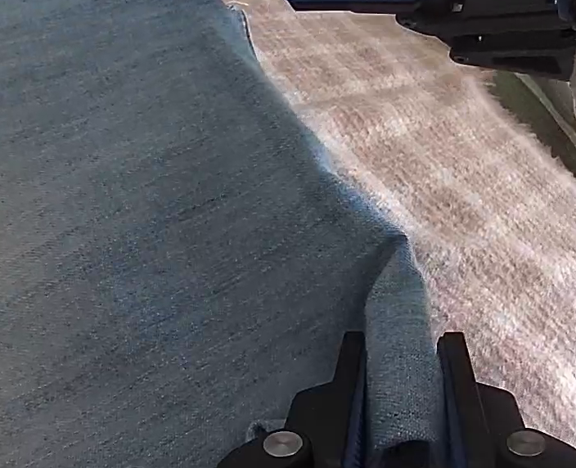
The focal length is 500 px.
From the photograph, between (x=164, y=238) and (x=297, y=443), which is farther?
(x=164, y=238)

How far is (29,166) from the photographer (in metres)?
0.136

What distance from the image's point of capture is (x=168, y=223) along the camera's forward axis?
139mm

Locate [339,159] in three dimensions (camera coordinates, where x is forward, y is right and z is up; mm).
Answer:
(239, 24, 36)

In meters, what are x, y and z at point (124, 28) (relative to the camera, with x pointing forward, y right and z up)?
(0.165, -0.062, 0.072)

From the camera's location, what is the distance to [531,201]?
27.0 cm

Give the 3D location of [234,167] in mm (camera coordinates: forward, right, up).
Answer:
(152, -17, 20)

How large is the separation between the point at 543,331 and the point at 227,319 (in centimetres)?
15.4

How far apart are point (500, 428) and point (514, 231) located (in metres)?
0.192

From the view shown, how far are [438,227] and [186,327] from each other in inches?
5.74

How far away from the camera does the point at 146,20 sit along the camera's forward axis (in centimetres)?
16.9

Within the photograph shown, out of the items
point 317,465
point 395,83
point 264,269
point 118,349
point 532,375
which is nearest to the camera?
point 317,465

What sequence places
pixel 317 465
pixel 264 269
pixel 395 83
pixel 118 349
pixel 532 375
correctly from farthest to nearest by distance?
pixel 395 83, pixel 532 375, pixel 264 269, pixel 118 349, pixel 317 465

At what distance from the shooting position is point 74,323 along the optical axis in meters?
0.118

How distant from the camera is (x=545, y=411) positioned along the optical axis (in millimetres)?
176

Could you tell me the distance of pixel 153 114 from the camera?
0.153 meters

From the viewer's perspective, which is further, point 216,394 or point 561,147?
point 561,147

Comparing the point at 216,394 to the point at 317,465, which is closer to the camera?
the point at 317,465

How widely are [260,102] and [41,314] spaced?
0.095m

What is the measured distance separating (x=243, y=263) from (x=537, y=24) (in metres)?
0.125

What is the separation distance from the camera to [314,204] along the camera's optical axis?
0.151m

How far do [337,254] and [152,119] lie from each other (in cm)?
7.1

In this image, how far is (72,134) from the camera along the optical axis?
0.472 feet
